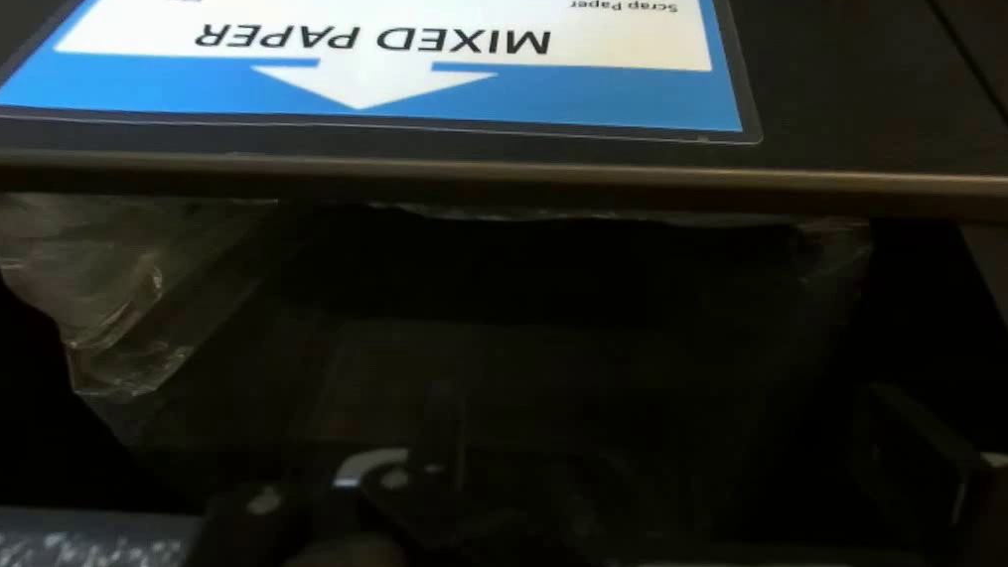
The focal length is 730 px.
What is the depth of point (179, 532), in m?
0.151
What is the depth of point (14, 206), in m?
0.295
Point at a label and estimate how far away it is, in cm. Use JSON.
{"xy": [424, 36], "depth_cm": 29.6}
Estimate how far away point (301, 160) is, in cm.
25.0
